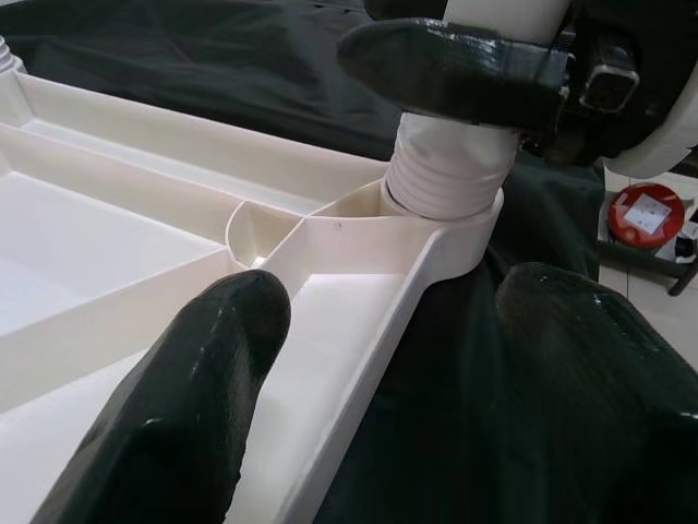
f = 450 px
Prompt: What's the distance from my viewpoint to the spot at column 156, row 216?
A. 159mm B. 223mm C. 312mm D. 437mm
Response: B. 223mm

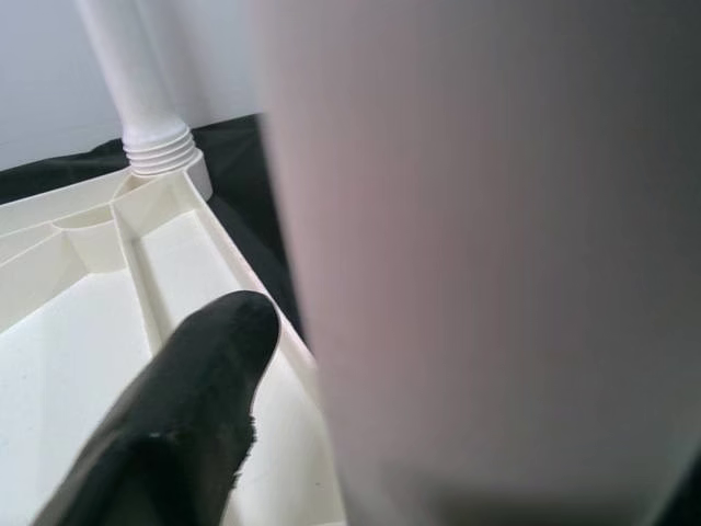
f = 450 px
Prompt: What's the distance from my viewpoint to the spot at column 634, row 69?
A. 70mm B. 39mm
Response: A. 70mm

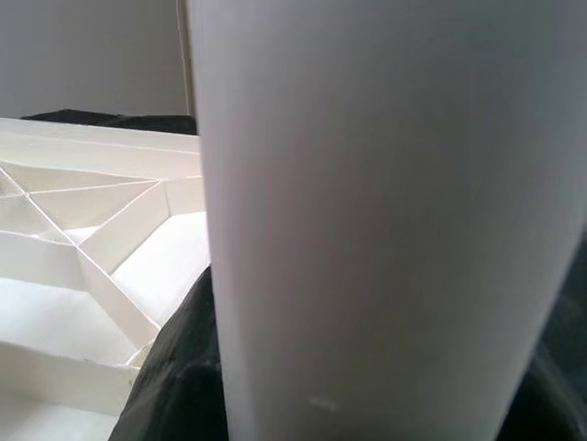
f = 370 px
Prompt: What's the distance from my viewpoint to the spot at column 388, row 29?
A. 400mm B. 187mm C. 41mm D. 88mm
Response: C. 41mm

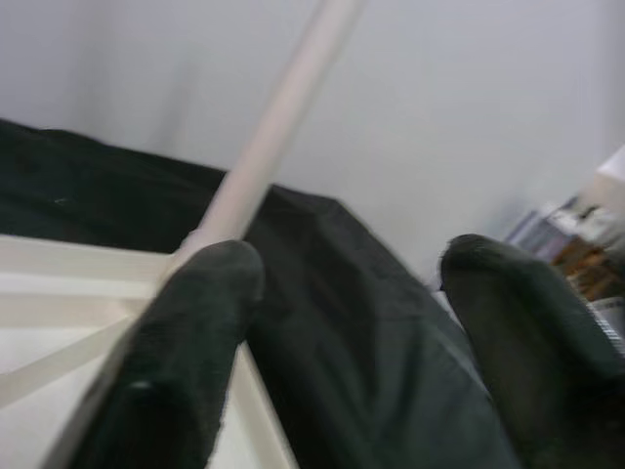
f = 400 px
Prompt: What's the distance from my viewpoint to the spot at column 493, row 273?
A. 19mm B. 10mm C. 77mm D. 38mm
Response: C. 77mm

